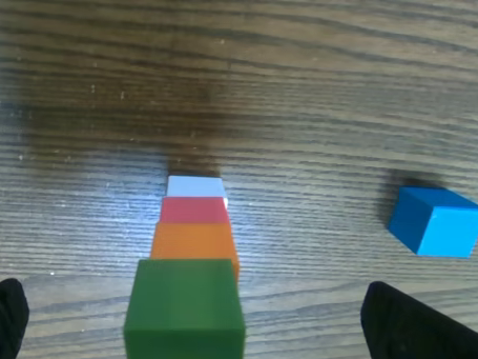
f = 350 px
Operator: What's the along-axis gap between the gripper tips and the blue cube at 436,220? Answer in inches. Reply in plain English.
Robot: The gripper's remaining advance to be level with the blue cube at 436,220 is 2.3 inches.
Operator: Are the gripper and the blue cube at 436,220 aligned to within 1.8 inches?
Robot: no
